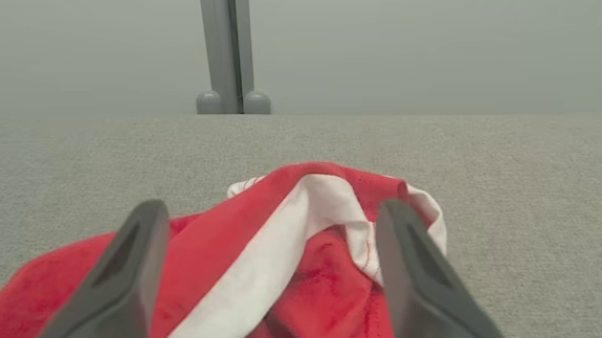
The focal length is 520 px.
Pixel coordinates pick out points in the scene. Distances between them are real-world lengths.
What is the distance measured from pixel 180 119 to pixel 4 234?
17.4 centimetres

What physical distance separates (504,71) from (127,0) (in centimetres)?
53.1

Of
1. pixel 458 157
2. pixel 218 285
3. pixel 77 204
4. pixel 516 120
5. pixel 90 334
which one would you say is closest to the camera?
pixel 90 334

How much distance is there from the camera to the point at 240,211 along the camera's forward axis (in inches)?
7.86

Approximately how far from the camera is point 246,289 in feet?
0.595

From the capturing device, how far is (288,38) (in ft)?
2.354

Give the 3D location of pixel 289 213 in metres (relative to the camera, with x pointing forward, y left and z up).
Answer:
(0.203, 0.005, -0.018)

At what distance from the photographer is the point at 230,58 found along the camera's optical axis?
0.745 metres

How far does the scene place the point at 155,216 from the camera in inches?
3.83

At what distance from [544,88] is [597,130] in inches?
14.03

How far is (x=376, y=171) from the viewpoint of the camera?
353mm

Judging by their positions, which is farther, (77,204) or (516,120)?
(516,120)

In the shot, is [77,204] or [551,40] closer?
[77,204]

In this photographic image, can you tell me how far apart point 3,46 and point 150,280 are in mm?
794

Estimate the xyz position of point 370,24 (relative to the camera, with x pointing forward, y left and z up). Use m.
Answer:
(0.701, -0.091, 0.196)

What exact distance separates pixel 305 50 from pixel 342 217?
1.783 ft

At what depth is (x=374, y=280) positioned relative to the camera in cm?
21.7

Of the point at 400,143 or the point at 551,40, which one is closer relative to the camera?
the point at 400,143

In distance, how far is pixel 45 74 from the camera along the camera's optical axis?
757 mm

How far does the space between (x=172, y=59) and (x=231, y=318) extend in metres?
0.626

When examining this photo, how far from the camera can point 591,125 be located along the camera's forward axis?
0.422 meters

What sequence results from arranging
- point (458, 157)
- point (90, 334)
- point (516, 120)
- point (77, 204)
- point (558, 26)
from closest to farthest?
1. point (90, 334)
2. point (77, 204)
3. point (458, 157)
4. point (516, 120)
5. point (558, 26)

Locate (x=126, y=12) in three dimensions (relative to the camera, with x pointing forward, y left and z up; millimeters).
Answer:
(704, 247, 222)
